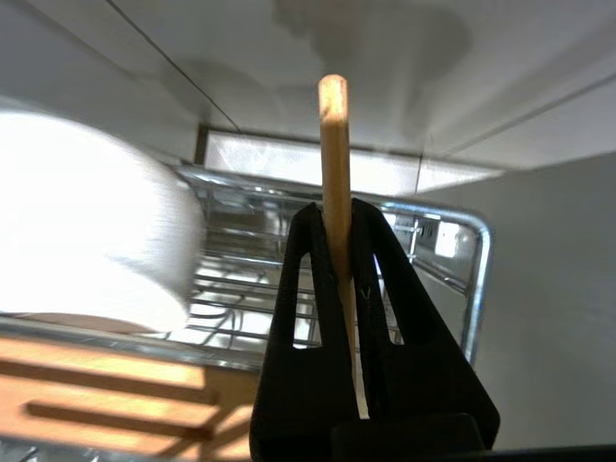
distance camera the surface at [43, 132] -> Its depth is about 153 millimeters.
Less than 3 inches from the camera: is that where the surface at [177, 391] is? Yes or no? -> No
